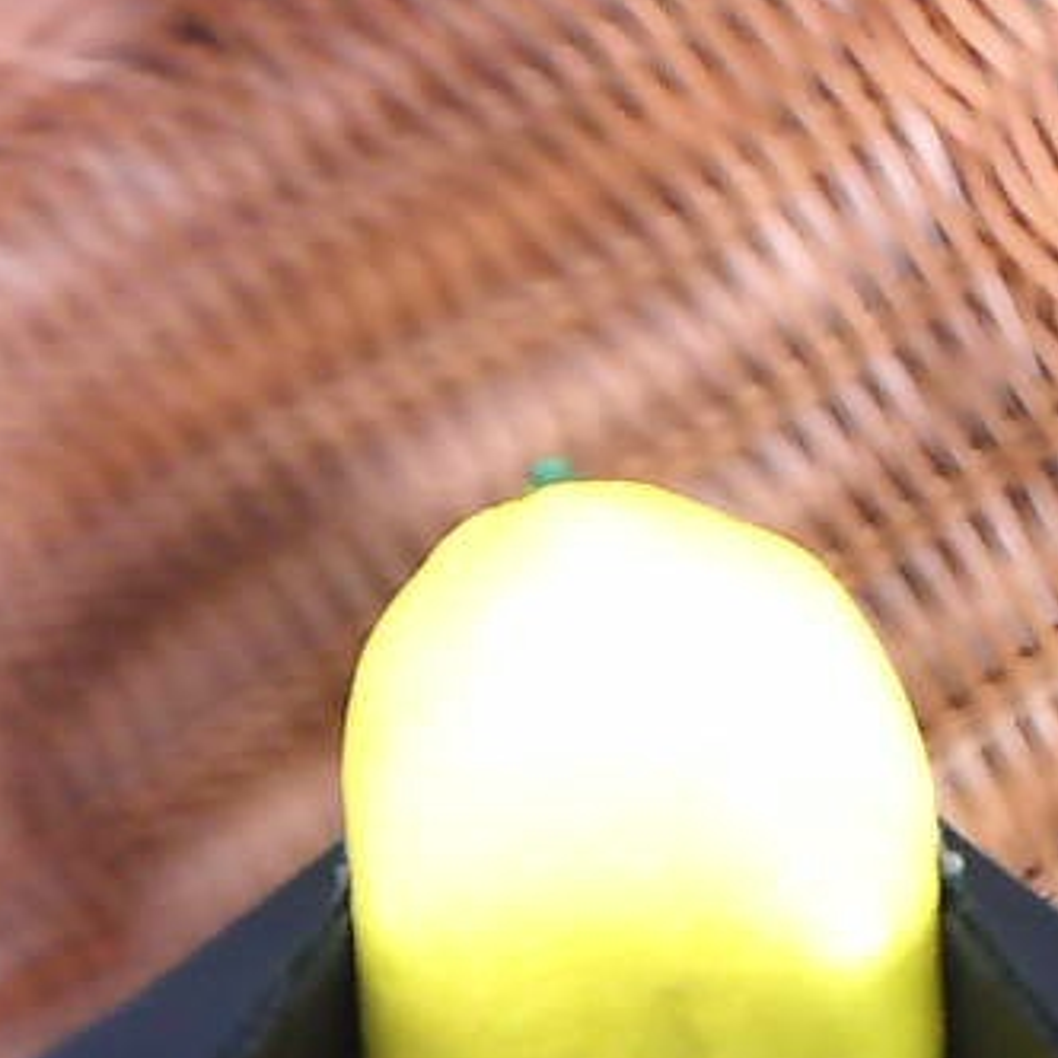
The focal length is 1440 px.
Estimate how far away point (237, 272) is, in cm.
17.8
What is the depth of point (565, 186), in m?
0.178
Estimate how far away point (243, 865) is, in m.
0.179
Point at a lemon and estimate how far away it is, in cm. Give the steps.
Pixel: (642, 798)
Edges: (355, 909), (935, 909)
Apparent span = 935 - 355 = 580 px
True span: about 4.1 cm
Distance from the camera = focal length * true span / apparent span = 1440 * 4.1 / 580 = 10.2 cm
